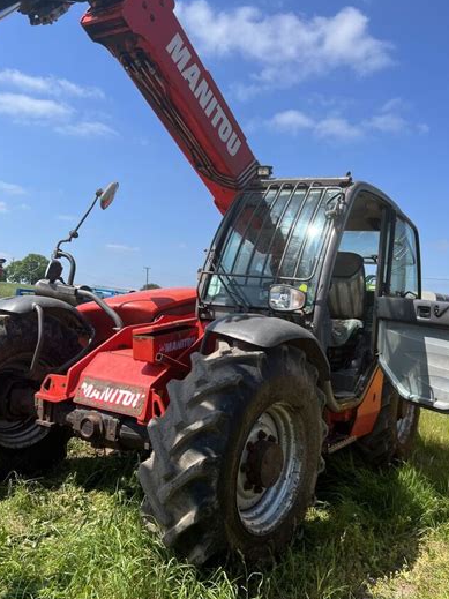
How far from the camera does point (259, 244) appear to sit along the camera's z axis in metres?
4.17

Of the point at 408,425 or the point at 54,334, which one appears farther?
the point at 408,425

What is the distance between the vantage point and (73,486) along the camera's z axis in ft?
12.2

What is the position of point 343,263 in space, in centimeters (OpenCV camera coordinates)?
(97, -29, 461)

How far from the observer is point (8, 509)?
11.0 feet

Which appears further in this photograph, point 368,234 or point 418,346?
point 368,234

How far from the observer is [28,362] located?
3966mm

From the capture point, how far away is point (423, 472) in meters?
4.58

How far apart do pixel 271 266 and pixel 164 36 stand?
1.89 m

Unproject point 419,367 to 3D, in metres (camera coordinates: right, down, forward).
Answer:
(1.30, 0.45, 3.74)

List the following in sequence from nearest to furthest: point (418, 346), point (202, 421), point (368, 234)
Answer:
1. point (202, 421)
2. point (418, 346)
3. point (368, 234)

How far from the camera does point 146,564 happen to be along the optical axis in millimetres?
2593

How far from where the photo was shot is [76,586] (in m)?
2.46

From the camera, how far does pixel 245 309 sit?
3.95 metres

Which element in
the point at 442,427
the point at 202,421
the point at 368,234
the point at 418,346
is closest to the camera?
the point at 202,421

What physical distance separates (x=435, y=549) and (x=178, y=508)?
181 centimetres

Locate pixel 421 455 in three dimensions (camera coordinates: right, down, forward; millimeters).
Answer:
(1844, 1456, 5210)

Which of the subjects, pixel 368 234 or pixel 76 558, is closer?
pixel 76 558

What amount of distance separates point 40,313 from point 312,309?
1855 mm

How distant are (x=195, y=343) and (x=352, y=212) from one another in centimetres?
189

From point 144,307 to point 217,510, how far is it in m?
2.07

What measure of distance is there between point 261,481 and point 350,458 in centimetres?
177

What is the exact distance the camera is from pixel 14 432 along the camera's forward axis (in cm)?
393
